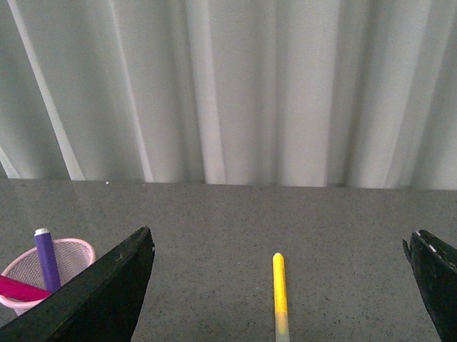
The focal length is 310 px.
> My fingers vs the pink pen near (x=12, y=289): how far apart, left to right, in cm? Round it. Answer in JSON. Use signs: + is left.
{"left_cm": 24}
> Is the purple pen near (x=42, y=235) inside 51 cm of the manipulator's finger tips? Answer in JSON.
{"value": true}
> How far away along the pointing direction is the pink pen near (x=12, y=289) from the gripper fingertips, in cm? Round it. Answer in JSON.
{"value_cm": 13}
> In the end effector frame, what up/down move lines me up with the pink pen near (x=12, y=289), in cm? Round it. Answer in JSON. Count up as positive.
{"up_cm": -19}
